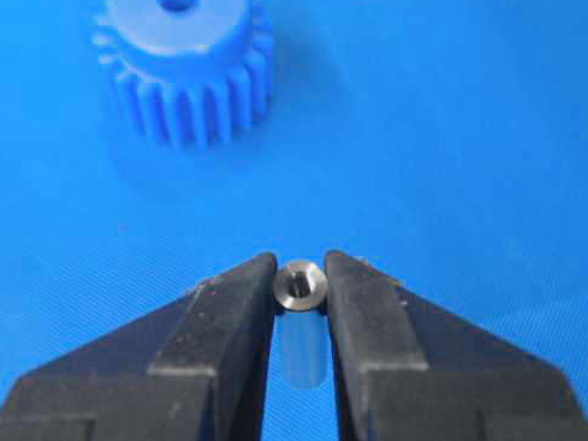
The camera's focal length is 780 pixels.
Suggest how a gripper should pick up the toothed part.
Grip it gently from opposite sides and lift straight up so the teeth don't get damaged.

Distance from camera to the spot at column 318, row 170: does it exceed 0.7 metres?
No

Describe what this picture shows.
Two dark gripper fingers with a small round-ended piece between their tips point over a blue surface, with a blue gear at the upper left.

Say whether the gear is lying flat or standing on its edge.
Lying flat

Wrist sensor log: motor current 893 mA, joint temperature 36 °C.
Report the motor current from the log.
893 mA

